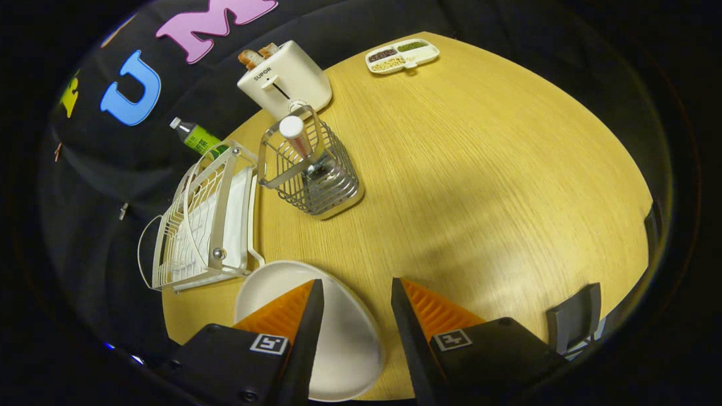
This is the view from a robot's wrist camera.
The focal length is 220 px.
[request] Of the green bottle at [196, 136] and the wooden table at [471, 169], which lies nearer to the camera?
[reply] wooden table
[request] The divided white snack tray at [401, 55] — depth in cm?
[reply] 33.0
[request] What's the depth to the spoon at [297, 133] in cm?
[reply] 10.7
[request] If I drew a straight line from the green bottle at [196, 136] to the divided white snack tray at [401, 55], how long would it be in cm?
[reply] 50.4
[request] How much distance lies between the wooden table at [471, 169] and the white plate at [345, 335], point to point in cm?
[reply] 21.2
